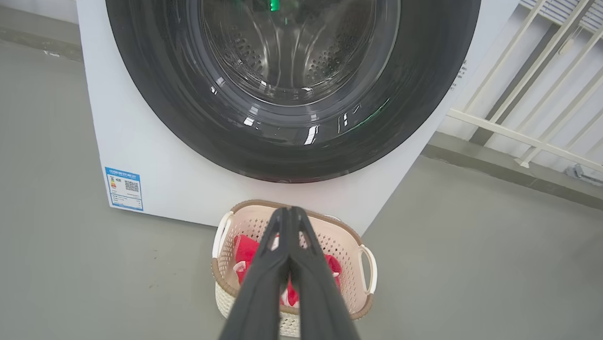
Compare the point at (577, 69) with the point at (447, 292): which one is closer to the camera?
the point at (447, 292)
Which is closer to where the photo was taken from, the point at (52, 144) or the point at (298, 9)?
the point at (298, 9)
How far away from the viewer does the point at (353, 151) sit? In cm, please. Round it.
about 49 cm
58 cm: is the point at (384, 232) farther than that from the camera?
yes
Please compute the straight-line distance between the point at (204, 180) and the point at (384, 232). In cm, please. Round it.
about 61 cm
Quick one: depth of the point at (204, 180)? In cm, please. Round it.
about 56 cm
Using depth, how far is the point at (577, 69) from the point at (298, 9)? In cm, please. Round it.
about 189 cm
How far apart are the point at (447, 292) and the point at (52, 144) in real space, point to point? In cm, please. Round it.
about 123 cm
